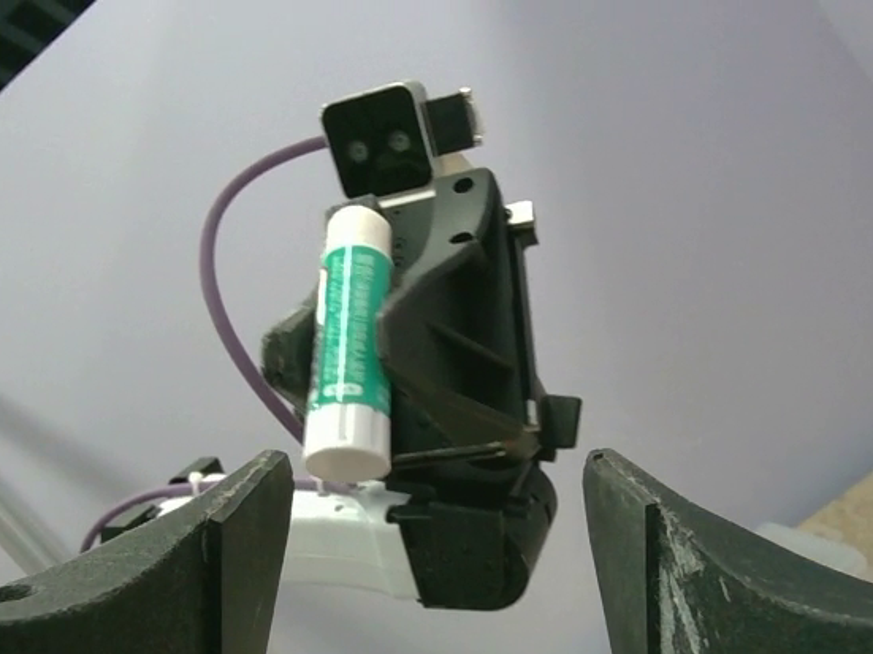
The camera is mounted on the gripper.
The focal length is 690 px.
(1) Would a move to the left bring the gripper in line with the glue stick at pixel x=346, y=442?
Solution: Yes
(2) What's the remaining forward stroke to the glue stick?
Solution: Approx. 0.013 m
